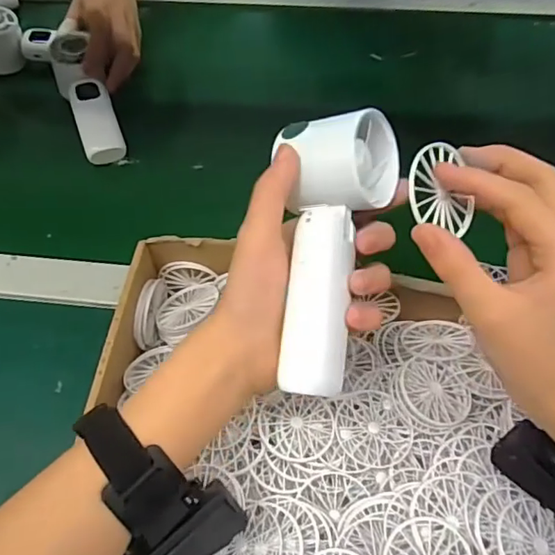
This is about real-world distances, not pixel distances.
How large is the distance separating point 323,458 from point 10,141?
119.6cm

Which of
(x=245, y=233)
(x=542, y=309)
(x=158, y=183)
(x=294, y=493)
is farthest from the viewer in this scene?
(x=158, y=183)

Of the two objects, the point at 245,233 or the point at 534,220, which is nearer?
the point at 534,220

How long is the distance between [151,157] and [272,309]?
3.076ft

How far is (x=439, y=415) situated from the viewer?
0.372m

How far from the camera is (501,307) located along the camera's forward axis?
0.851 ft

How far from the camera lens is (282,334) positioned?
0.934 ft

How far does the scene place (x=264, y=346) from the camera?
11.24 inches

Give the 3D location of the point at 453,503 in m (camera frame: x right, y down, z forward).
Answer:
(0.104, 0.134, 0.330)

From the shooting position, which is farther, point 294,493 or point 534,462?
point 294,493

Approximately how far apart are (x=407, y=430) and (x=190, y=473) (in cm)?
14.5

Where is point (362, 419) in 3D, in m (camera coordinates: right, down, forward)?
(0.057, 0.096, 0.370)

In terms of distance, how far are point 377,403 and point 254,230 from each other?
16.5 cm

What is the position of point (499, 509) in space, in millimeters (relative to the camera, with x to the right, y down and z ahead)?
(131, 137, 330)

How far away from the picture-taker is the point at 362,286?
0.289 metres

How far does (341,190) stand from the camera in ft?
0.916

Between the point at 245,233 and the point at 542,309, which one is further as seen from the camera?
the point at 245,233

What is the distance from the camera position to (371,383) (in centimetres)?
38.6

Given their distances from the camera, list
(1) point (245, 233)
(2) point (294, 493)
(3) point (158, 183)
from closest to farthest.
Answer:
(1) point (245, 233), (2) point (294, 493), (3) point (158, 183)

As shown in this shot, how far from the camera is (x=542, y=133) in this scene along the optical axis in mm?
675

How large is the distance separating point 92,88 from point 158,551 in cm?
45.9

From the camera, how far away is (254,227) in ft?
0.934

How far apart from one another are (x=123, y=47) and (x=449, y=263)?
1.525 feet
